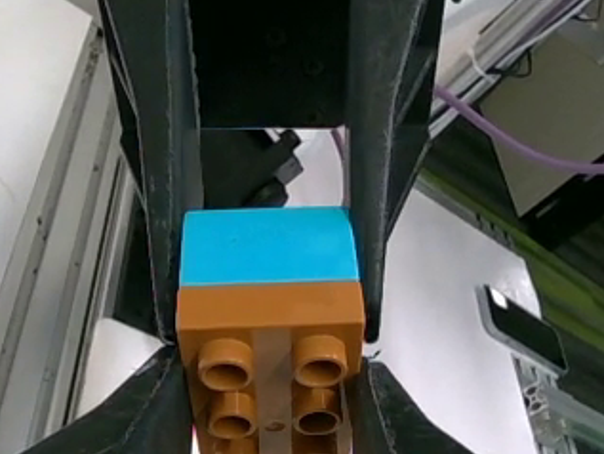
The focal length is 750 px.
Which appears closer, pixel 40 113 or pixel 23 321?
pixel 23 321

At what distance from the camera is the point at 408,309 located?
0.79 meters

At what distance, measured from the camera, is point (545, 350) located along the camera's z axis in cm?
93.6

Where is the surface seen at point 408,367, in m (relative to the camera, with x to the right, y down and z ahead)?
(0.105, 0.139, 0.731)

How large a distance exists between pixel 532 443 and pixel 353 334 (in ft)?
2.44

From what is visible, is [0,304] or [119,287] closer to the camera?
[0,304]

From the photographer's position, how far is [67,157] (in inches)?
24.30

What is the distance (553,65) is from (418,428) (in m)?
4.14

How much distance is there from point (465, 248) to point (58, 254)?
23.09 inches

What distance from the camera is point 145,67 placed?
0.483 feet

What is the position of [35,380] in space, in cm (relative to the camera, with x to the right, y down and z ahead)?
(-17.0, 9.8, 46.9)

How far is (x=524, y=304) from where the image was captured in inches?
39.30

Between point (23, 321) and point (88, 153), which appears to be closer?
point (23, 321)

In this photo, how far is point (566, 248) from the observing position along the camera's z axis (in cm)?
403.2

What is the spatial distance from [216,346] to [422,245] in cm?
79.8

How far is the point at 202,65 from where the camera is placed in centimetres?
19.5

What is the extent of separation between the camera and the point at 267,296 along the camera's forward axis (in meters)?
0.13

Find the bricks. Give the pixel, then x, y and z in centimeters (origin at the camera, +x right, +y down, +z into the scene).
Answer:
(267, 350), at (-0.6, 2.2, 13.0)
